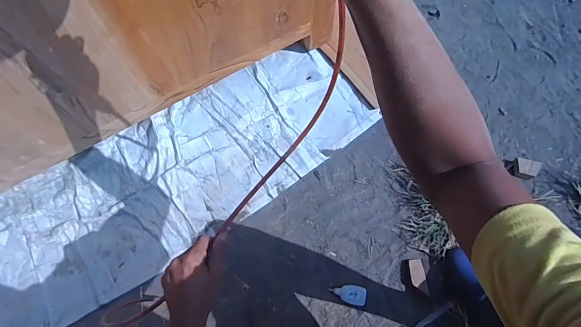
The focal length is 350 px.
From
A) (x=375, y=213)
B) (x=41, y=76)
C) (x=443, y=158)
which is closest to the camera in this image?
(x=443, y=158)

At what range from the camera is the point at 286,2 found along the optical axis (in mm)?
873

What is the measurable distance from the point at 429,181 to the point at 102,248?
851 millimetres

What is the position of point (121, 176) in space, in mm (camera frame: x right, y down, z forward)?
(-458, 36, 975)

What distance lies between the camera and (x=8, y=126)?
0.748 m

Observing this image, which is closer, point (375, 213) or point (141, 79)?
point (141, 79)

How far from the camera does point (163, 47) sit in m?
0.788

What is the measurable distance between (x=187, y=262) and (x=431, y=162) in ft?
1.217

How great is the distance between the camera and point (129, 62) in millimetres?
772

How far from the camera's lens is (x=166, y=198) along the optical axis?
3.114 feet

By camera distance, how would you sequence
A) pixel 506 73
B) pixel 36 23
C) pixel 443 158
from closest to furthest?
pixel 443 158 → pixel 36 23 → pixel 506 73

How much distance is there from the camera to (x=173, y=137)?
40.05 inches

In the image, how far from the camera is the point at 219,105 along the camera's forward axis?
1057 millimetres

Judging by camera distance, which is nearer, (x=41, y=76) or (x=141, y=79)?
(x=41, y=76)

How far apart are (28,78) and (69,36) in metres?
0.120

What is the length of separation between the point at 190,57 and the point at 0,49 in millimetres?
353

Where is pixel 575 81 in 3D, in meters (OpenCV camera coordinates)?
(0.863, -0.248, 1.040)

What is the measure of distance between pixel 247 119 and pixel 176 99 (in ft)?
0.651

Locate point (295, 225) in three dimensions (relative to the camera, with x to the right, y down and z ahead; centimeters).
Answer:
(1.3, 16.5, 92.8)

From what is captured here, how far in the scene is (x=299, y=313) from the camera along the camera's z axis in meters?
0.850

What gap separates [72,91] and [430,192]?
2.406 ft

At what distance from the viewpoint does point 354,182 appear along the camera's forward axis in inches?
37.99

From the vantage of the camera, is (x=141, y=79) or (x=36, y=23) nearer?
(x=36, y=23)
